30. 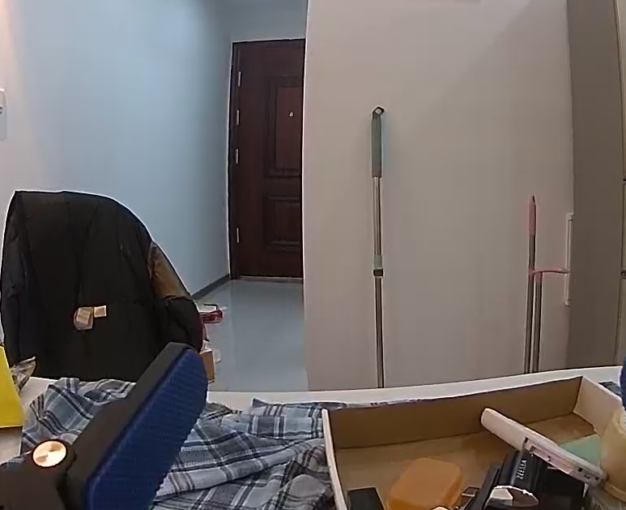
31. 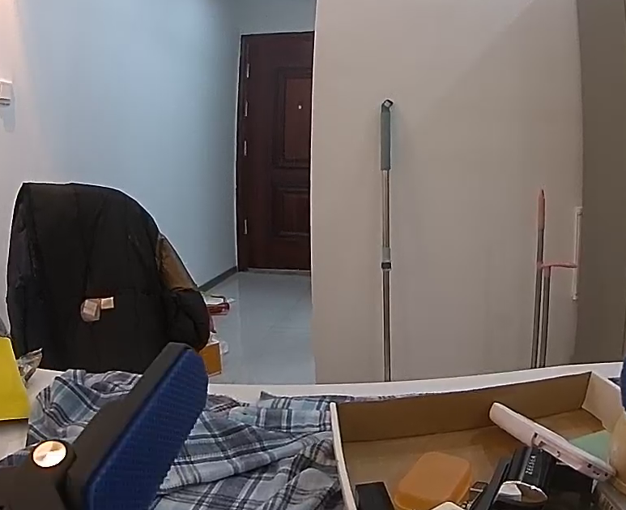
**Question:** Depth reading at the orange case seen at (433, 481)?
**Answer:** About 12.0 inches.

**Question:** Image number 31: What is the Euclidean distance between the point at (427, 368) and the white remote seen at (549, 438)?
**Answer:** The distance is about 57.9 inches.

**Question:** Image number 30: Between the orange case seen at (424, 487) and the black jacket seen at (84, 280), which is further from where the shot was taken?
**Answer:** The black jacket is the farther one.

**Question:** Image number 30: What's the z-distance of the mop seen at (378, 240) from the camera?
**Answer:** 65.9 inches from the camera.

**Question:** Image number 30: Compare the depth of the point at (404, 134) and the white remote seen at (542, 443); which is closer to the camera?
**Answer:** The white remote seen at (542, 443), I think.

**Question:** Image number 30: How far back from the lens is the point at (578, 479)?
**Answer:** 10.6 inches from the camera.

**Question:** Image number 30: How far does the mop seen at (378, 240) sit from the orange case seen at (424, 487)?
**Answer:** 54.8 inches or so.

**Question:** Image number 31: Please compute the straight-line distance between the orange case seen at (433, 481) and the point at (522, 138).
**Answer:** It comes to 58.8 inches.

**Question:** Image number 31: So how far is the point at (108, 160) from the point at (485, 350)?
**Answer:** Around 82.5 inches.

